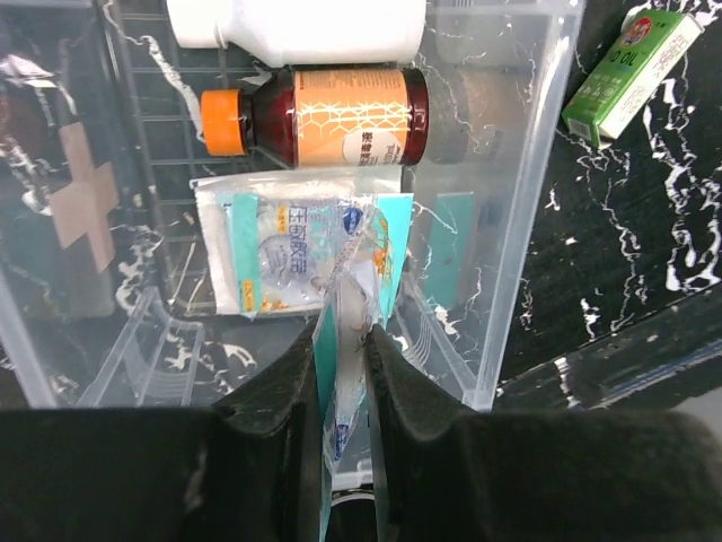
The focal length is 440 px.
Prompt: To land on the orange-capped brown bottle at (327, 117), should the white bottle at (284, 33) move up or down on screen?
Response: down

Prompt: In this gripper camera view, is the orange-capped brown bottle at (327, 117) too wide to fit between fingers that open to 1.6 cm?
Response: yes

